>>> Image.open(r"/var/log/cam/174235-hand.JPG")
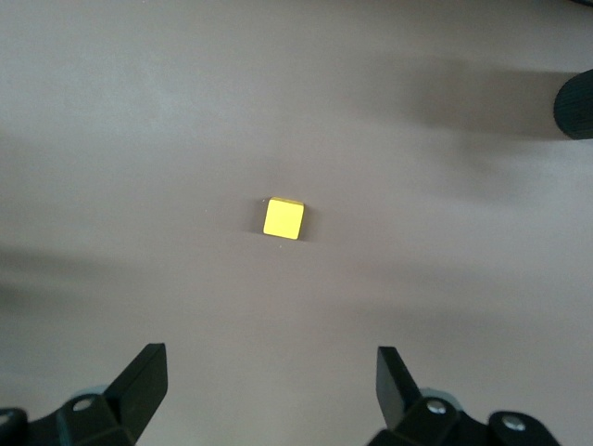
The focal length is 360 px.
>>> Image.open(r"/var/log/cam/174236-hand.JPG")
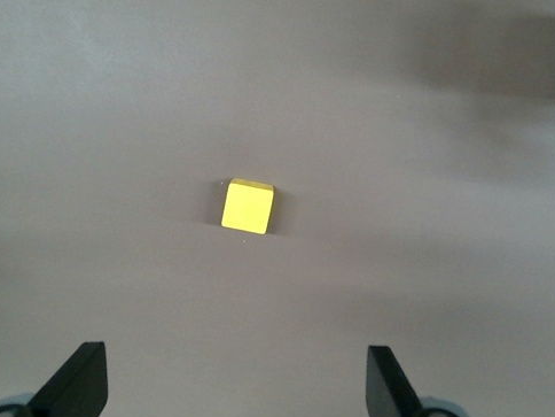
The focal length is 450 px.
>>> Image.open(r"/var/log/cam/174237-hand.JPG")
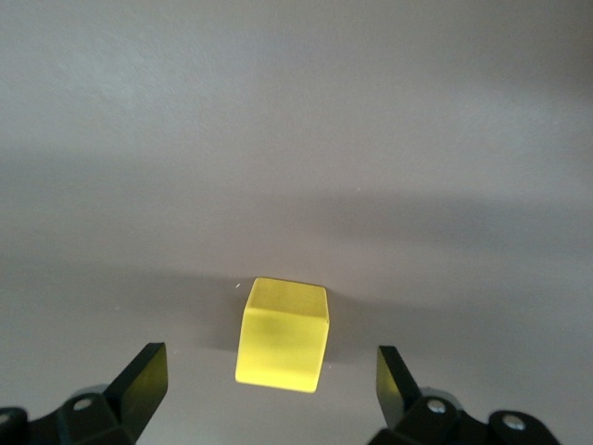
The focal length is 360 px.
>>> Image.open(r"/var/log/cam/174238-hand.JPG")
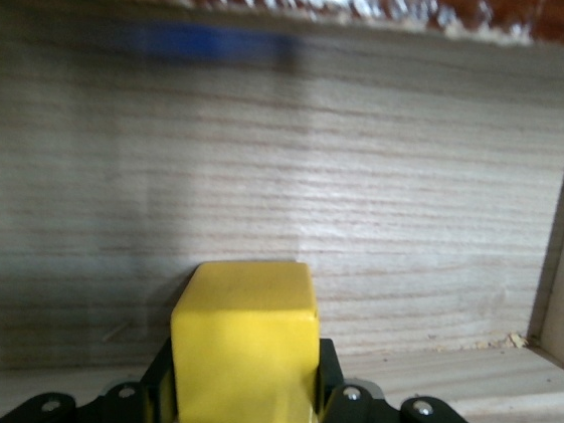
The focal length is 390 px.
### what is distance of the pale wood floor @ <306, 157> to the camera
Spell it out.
One hundred seventy-five millimetres

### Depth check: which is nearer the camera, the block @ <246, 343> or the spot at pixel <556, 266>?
The block @ <246, 343>

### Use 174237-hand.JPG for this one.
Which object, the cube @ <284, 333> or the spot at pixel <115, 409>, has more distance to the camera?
The cube @ <284, 333>

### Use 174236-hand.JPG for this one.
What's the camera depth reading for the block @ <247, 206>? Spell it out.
Four hundred eighty-eight millimetres

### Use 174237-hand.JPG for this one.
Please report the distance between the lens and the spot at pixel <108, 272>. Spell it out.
Two hundred fifty millimetres

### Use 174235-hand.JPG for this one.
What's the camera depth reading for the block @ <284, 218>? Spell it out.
Five hundred nine millimetres

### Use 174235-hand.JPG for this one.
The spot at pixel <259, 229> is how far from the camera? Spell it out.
Five hundred sixty-two millimetres

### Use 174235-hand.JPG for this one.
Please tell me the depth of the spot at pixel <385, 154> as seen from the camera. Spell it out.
Five hundred forty-two millimetres

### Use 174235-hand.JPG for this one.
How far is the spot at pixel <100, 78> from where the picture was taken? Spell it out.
Five hundred twenty-six millimetres

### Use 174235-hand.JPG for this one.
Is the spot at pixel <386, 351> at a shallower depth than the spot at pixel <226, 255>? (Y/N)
Y

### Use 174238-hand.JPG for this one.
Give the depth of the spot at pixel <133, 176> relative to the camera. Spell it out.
One hundred sixty-two millimetres

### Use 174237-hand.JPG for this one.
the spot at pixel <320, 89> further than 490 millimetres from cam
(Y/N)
N

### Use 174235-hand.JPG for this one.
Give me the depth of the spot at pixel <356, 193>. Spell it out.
Five hundred fifty-two millimetres

